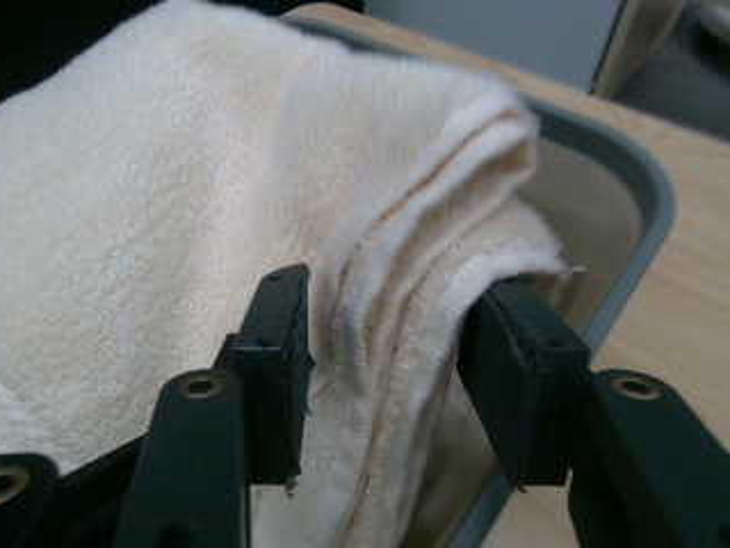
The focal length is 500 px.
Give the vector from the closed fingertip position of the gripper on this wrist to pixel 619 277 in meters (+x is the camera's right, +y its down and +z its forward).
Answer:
(0.060, -0.006, 0.014)

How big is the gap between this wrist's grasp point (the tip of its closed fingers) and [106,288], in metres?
0.092

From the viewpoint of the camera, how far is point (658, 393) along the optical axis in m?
0.067

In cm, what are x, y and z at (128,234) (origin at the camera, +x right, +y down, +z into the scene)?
(-7.6, -1.3, 15.7)

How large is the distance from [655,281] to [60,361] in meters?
0.246

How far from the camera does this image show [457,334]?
95 millimetres

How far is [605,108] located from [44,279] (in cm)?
33.2

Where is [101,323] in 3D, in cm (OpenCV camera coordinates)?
(-7.9, 1.5, 14.6)

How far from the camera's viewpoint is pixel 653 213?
0.145 m

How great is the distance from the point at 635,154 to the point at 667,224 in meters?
0.030

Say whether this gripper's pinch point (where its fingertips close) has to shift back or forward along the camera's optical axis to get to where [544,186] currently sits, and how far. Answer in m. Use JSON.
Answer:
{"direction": "forward", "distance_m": 0.072}

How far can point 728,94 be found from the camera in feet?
4.459

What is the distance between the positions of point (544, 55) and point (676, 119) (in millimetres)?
382

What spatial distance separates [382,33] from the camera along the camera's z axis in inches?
15.75

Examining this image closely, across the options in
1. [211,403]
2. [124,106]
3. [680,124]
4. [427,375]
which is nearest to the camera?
[211,403]

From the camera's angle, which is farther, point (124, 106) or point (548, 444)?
point (124, 106)

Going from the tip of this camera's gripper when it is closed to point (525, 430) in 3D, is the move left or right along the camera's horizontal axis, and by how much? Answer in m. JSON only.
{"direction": "right", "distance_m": 0.020}

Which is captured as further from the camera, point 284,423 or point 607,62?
point 607,62

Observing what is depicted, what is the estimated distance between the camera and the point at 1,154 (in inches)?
6.64

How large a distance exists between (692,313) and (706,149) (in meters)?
0.131

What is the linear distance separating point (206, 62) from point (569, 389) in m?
0.158

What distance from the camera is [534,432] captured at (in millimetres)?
74

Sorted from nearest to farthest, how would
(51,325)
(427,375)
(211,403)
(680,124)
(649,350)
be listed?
(211,403) < (427,375) < (51,325) < (649,350) < (680,124)

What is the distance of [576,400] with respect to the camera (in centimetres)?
7.2

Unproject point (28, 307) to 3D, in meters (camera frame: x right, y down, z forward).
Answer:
(-0.102, 0.010, 0.145)

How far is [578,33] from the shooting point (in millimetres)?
1188
